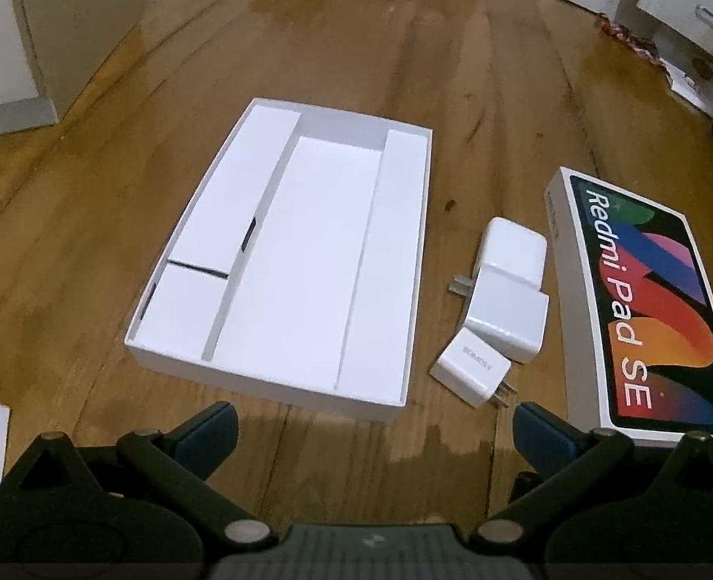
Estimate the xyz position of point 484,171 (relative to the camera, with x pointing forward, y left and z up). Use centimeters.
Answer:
(40.4, -12.6, 12.0)

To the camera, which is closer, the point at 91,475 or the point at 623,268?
the point at 91,475

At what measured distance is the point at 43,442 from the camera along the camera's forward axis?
0.076m

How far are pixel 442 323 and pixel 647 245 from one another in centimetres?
21.9

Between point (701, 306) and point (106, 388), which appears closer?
point (106, 388)

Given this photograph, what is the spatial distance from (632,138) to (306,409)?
0.599 metres

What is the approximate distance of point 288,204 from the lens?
342 mm

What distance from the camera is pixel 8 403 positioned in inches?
8.76

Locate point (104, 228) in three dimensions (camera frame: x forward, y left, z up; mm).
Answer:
(311, 209, 53)

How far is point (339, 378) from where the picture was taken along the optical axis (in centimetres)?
23.9

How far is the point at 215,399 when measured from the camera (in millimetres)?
250

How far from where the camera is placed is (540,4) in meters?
0.828

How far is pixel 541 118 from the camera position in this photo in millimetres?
488

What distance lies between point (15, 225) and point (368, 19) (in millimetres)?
563

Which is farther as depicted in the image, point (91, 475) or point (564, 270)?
point (564, 270)

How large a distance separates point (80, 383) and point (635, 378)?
0.383 m

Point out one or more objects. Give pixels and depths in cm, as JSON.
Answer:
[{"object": "open white box tray", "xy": [367, 271], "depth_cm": 28.0}, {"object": "Redmi Pad SE box lid", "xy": [650, 307], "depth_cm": 29.0}]

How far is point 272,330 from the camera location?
280mm
